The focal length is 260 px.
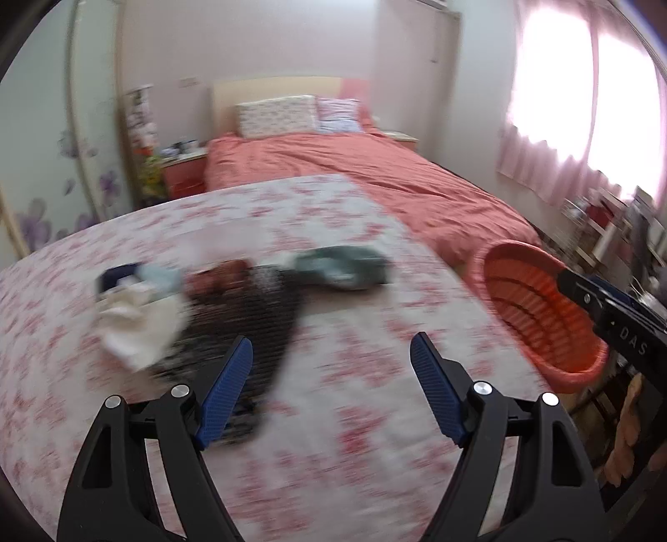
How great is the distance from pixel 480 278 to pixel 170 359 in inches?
13.78

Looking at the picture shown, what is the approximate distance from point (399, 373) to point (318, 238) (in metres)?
0.202

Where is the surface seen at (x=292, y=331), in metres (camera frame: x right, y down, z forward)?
(-0.035, 0.052, 0.218)

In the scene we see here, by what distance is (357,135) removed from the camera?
1.983 metres

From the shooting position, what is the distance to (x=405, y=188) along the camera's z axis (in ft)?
3.840

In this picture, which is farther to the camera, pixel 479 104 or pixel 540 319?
pixel 479 104

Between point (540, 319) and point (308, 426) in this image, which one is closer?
point (308, 426)

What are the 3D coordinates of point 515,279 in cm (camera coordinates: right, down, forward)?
(35.3, 1.4, 40.6)

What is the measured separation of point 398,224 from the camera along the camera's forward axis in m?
0.374

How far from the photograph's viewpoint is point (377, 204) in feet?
1.372

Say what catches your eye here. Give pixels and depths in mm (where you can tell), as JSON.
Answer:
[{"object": "dark mesh cloth", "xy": [250, 329]}, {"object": "pink-floral tablecloth", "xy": [354, 417], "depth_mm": 166}]

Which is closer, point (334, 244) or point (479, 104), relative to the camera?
point (334, 244)

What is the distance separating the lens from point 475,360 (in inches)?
7.95

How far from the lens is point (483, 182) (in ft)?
7.939

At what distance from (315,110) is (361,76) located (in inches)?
28.93

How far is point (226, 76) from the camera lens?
1646 millimetres

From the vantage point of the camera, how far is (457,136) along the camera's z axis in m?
2.529

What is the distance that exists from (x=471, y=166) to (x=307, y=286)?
3.041 m
